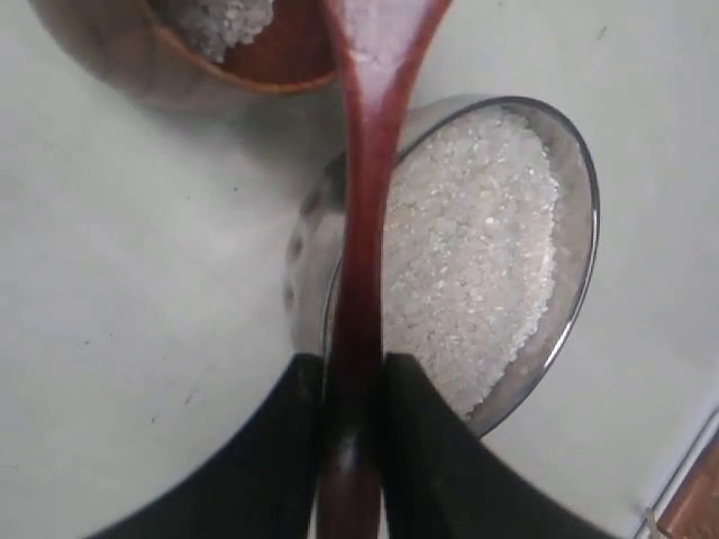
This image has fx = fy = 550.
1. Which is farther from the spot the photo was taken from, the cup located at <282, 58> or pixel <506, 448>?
pixel <506, 448>
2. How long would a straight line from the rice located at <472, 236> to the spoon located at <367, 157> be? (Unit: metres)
0.12 metres
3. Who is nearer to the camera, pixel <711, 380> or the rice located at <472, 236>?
the rice located at <472, 236>
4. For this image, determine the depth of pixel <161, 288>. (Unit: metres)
0.20 metres
